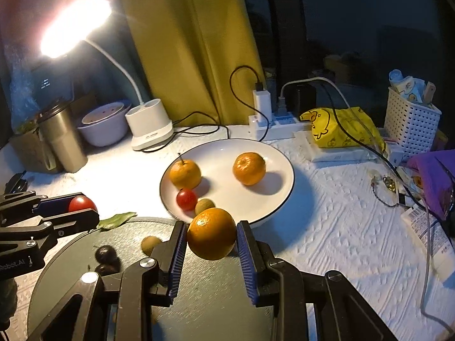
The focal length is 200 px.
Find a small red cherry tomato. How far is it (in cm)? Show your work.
Pixel: (186, 199)
Edge pixels: (182, 210), (190, 190)
Size in the image = √((190 − 182)² + (210 − 190)²) = 22 px
Real size ≈ 2.7 cm
Distance = focal length × real size / size in the image = 200 × 2.7 / 22 = 24.5 cm
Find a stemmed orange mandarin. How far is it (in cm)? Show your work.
Pixel: (185, 174)
Edge pixels: (177, 161), (193, 189)
Size in the image = √((193 − 177)² + (189 − 161)²) = 32 px
Real size ≈ 4.3 cm
Distance = focal length × real size / size in the image = 200 × 4.3 / 32 = 26.9 cm
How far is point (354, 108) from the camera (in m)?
0.28
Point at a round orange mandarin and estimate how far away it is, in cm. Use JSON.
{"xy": [211, 233], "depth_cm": 11.6}
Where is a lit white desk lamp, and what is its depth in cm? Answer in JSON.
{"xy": [147, 126], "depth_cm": 42.0}
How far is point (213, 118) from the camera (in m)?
0.45
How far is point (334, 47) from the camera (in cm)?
31.1
